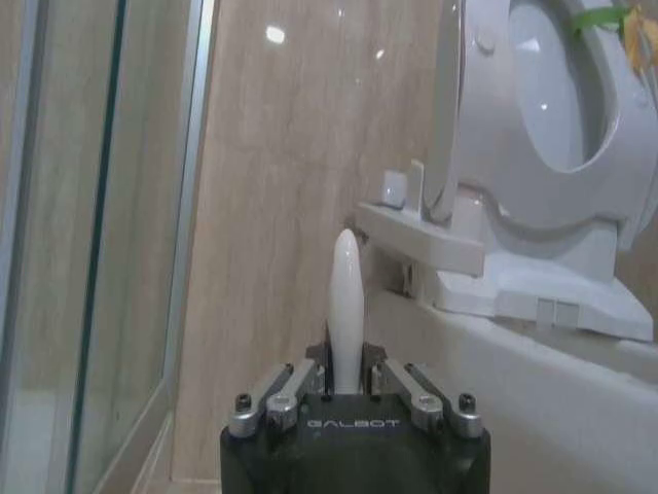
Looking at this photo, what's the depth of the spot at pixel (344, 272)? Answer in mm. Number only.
193
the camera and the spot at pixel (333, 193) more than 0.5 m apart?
yes
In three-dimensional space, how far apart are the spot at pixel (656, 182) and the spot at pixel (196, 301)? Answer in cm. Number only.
92.3
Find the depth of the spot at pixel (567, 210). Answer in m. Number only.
0.554
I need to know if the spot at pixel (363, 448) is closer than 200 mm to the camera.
yes
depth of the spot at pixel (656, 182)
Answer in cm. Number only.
56.3
